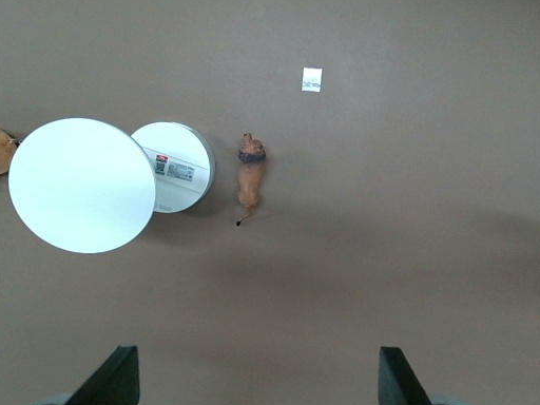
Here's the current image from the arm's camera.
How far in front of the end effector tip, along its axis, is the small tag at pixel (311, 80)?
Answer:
39 centimeters
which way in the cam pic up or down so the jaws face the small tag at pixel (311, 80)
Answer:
up
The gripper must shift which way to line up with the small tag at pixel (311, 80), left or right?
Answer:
right
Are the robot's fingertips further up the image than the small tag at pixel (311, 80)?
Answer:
no
